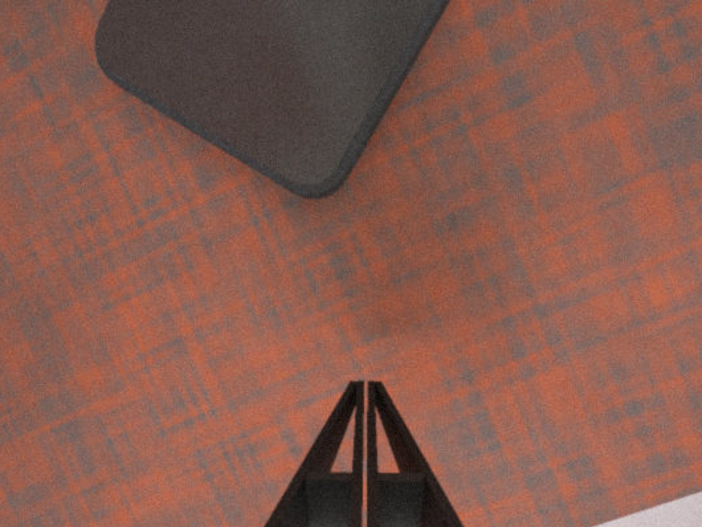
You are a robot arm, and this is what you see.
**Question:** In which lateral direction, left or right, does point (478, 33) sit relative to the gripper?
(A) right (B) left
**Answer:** (A)

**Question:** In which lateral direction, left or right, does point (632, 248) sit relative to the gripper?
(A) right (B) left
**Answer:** (A)

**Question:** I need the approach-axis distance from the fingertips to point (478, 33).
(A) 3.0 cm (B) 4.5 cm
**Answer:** (B)

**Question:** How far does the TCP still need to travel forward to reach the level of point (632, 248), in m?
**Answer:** 0.024 m

